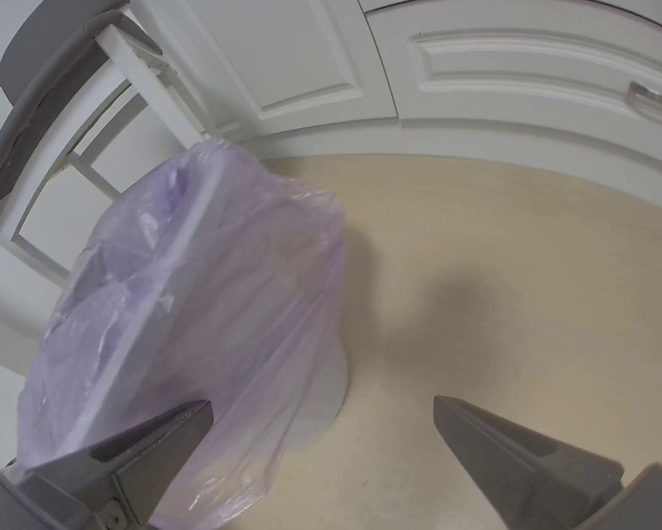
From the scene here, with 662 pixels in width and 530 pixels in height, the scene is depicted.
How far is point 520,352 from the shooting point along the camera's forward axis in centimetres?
20.1

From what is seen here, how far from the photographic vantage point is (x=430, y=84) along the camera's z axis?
1.008ft

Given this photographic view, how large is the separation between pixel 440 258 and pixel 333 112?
35.6cm

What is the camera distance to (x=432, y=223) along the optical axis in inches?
13.34

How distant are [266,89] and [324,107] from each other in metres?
0.149

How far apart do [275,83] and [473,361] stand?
592 mm

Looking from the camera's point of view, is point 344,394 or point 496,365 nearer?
point 496,365

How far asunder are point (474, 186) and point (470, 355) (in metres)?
0.265

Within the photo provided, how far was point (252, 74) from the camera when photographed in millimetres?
436

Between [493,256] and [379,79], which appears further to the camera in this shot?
[379,79]

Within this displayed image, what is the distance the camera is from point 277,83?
0.434m

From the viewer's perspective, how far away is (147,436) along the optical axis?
0.157 feet

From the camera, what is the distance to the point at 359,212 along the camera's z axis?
16.12 inches

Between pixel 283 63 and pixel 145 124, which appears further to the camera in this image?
pixel 145 124

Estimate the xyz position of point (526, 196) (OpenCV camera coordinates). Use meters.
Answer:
(0.291, -0.105, 0.298)

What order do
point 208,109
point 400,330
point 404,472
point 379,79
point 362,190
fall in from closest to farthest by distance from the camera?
point 404,472
point 400,330
point 379,79
point 362,190
point 208,109

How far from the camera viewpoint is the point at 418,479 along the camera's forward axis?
17.1 cm

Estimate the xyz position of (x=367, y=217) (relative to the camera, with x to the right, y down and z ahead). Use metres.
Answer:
(0.061, -0.078, 0.396)

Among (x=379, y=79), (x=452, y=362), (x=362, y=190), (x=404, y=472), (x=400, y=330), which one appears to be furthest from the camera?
(x=362, y=190)

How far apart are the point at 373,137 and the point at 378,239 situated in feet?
0.796

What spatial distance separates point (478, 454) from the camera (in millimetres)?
56

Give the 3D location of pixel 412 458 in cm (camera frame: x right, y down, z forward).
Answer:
(8.2, 18.5, 18.6)

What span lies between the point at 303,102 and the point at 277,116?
95 millimetres
